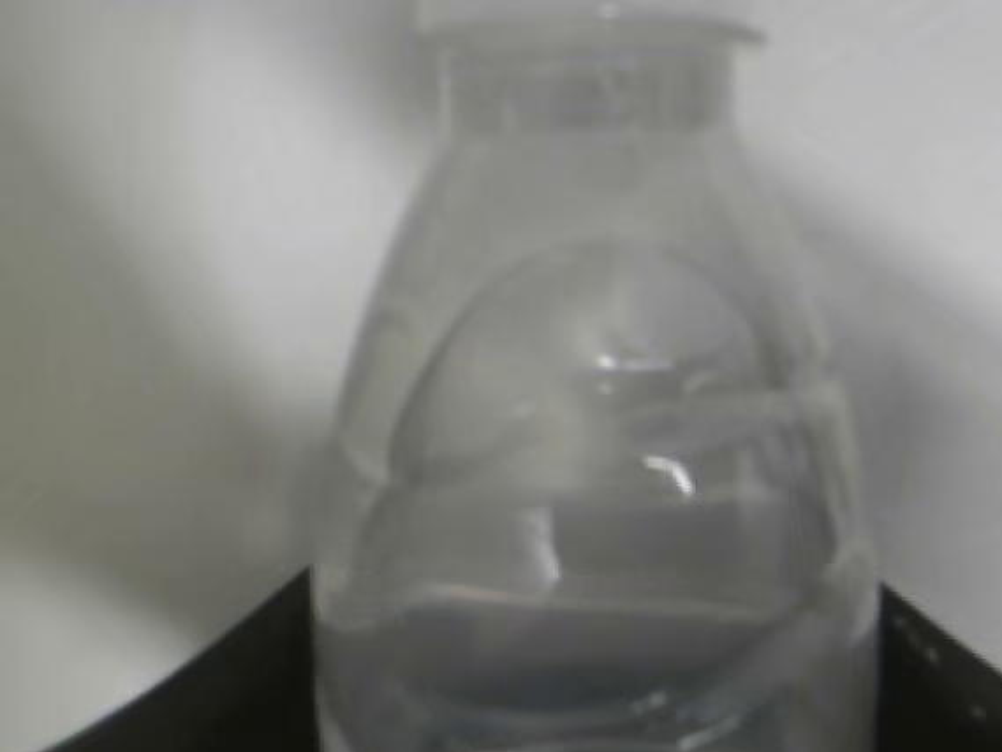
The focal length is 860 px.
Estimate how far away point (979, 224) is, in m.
0.12
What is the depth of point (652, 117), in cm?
11.8
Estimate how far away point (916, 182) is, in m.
0.12
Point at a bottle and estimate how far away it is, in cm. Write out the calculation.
Pixel: (659, 493)
Opposite edges: (338, 422), (847, 422)
Size in the image = 847 - 338 = 509 px
Real size ≈ 7.5 cm
Depth = focal length × real size / size in the image = 860 × 7.5 / 509 = 12.7 cm
